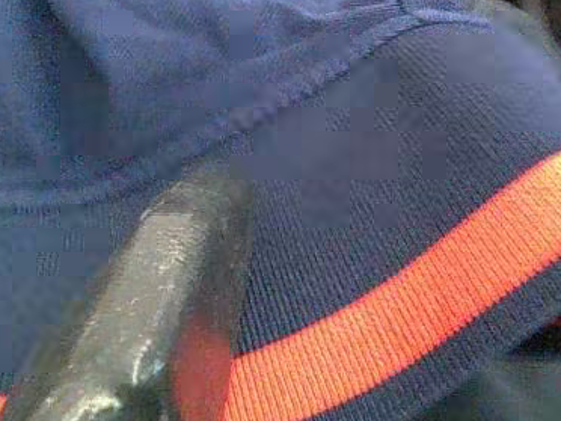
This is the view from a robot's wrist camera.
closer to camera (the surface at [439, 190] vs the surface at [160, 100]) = the surface at [439, 190]
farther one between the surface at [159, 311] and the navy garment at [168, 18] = the navy garment at [168, 18]
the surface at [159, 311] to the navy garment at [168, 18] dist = 7.1 cm
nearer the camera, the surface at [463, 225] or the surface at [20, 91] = the surface at [463, 225]
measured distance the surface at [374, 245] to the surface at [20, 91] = 7.3 cm
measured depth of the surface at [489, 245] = 7.9 cm
